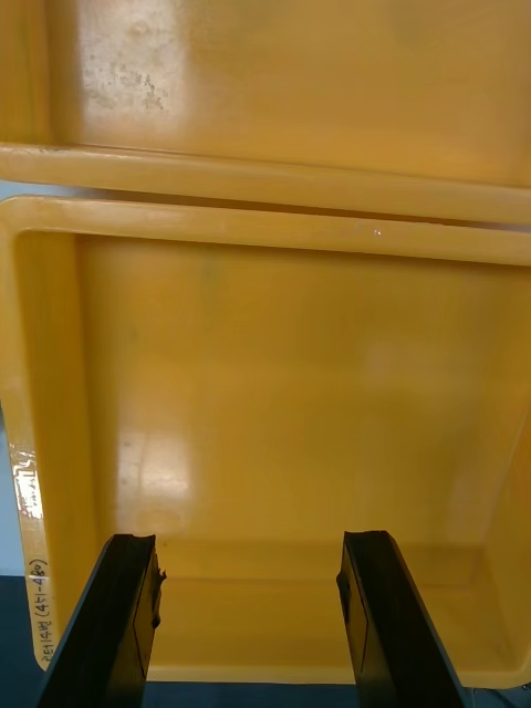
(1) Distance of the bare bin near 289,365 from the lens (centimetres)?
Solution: About 28.3 centimetres from the camera.
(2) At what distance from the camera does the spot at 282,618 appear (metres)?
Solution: Its depth is about 0.325 metres.
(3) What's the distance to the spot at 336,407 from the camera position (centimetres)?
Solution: Looks like 29.4 centimetres.
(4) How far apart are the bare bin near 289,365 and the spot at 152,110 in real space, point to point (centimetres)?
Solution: Approximately 16.7 centimetres.
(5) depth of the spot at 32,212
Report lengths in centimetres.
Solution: That's 18.7 centimetres.
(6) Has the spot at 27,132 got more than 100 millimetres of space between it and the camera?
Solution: Yes.
